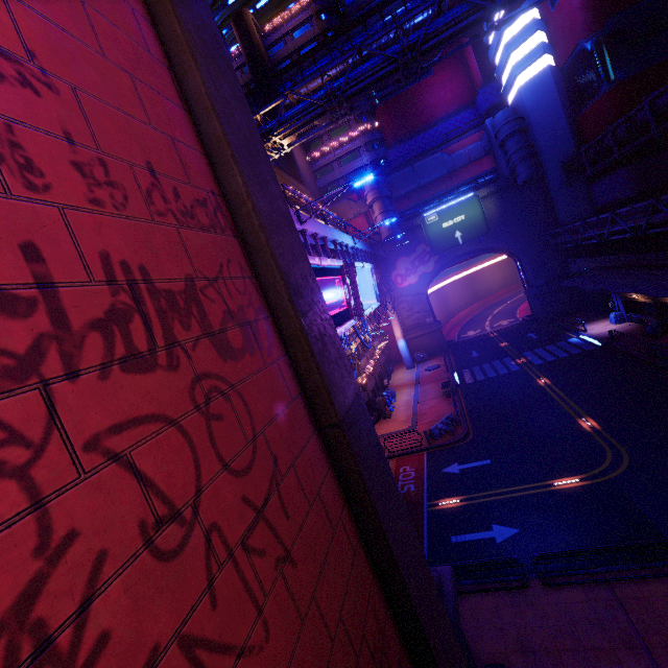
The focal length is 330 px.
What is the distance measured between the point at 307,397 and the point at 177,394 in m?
1.96

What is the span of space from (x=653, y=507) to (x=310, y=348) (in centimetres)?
1707

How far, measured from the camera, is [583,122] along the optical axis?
115 feet

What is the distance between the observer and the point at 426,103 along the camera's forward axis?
51.6 meters

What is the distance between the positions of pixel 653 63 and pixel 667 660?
42.8 meters

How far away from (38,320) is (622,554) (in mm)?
17397

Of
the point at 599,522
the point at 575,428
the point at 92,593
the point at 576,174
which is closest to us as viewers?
the point at 92,593

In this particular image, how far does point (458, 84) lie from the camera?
164 feet

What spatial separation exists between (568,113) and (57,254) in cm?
4983

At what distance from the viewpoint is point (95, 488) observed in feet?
5.52

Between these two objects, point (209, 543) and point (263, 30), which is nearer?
point (209, 543)

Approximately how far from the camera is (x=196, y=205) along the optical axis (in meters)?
3.37

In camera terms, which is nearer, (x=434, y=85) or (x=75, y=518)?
(x=75, y=518)

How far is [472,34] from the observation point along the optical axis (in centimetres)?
1995

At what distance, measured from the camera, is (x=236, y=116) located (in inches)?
169

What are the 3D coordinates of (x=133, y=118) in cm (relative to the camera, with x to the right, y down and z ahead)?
(-175, -188, 291)

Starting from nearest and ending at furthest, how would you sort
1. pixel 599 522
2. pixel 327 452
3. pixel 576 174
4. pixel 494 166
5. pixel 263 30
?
pixel 327 452, pixel 599 522, pixel 576 174, pixel 494 166, pixel 263 30

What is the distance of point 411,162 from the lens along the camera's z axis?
45.8 m

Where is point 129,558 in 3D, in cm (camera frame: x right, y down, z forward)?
(-105, 116, 172)

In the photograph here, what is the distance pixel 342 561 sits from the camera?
3666 millimetres

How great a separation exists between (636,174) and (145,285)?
42581 millimetres

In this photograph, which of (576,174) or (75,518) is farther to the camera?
(576,174)

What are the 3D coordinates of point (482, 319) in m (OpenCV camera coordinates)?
(26.41, -2.50, 59.31)
